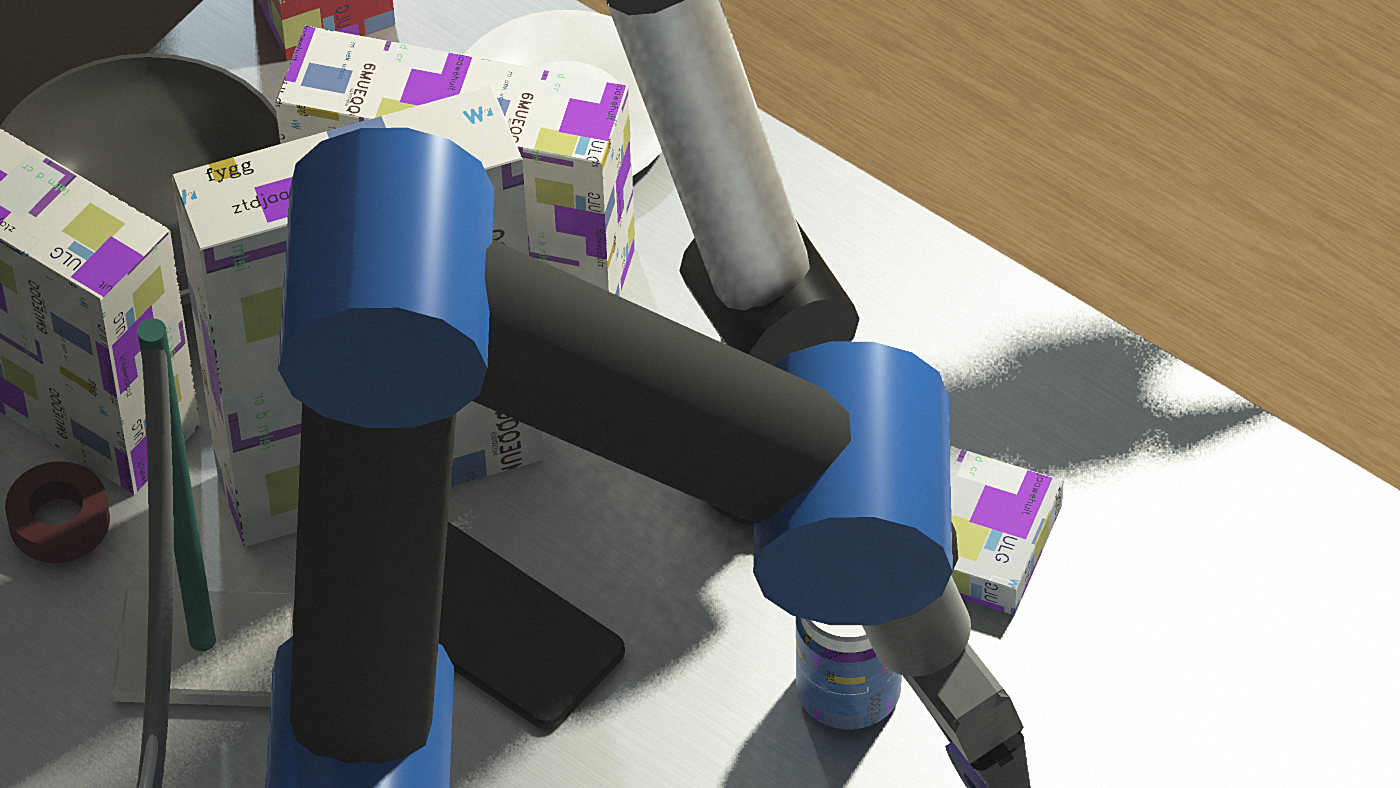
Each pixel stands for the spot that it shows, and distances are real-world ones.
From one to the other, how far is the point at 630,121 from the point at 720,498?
73.5cm

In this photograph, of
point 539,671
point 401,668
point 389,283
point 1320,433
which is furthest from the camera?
point 1320,433

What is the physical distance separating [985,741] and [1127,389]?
18.91 inches

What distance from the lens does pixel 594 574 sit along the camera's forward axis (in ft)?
10.92

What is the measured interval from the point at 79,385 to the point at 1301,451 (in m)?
0.72

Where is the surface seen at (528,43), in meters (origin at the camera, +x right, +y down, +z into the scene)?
(-0.107, -0.220, 3.549)

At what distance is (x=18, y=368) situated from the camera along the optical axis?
334.2cm

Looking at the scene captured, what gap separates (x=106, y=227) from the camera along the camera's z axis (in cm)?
323.8

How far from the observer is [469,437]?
3331mm

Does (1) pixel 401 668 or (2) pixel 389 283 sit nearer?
(2) pixel 389 283

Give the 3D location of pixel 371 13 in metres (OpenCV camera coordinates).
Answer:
(-0.206, -0.239, 3.555)

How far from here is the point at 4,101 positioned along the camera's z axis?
378.2cm

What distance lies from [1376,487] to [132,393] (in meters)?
0.73

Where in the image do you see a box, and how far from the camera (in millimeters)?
(999,526), 3308 millimeters

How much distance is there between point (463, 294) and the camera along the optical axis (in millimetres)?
2689

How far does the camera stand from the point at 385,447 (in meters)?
2.78

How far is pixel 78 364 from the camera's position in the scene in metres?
3.29

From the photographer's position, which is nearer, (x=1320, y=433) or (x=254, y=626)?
(x=254, y=626)
